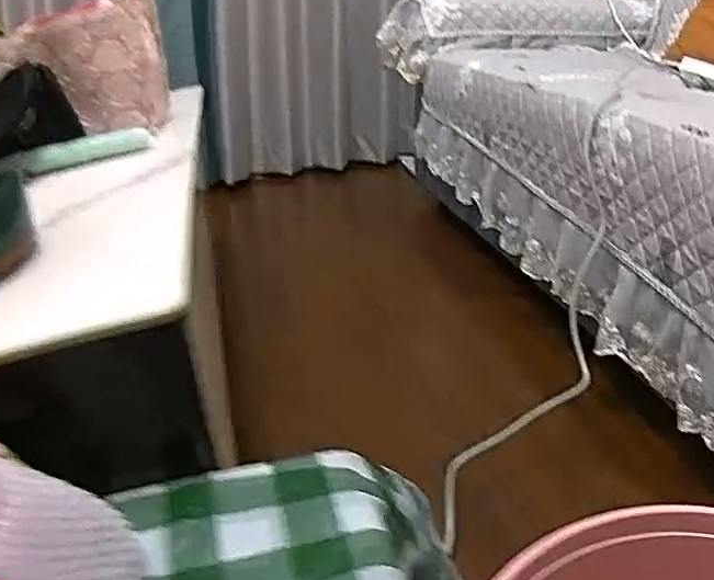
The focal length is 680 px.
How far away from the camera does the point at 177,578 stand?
288 mm

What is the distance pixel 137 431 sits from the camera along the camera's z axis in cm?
34.1

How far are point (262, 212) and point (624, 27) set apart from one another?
1.113 m

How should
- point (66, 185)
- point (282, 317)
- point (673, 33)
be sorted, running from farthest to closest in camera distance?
point (673, 33)
point (282, 317)
point (66, 185)

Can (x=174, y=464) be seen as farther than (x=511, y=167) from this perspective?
No

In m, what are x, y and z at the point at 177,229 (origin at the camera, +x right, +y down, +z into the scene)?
(-0.120, -0.044, 0.439)

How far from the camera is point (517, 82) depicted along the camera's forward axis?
113.6 centimetres

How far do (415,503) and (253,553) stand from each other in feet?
0.561

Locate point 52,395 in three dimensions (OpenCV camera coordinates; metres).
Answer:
(-0.157, 0.044, 0.318)

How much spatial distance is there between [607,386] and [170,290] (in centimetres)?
79.7

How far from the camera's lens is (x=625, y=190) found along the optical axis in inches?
32.38

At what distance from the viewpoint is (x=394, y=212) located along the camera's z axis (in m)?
1.812

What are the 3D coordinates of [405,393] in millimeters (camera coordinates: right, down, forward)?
(73, 155, 1009)

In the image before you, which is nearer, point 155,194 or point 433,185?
point 155,194

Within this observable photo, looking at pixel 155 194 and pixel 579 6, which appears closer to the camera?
pixel 155 194

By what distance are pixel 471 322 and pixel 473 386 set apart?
0.680ft

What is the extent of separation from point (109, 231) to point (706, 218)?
1.930ft

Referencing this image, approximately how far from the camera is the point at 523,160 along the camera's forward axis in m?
1.124

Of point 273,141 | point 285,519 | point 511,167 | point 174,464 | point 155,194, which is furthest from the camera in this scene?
point 273,141

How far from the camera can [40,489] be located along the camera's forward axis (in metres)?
0.246

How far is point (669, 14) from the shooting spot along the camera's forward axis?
1625 mm

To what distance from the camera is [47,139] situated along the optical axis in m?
0.700

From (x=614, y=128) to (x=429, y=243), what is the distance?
2.502ft
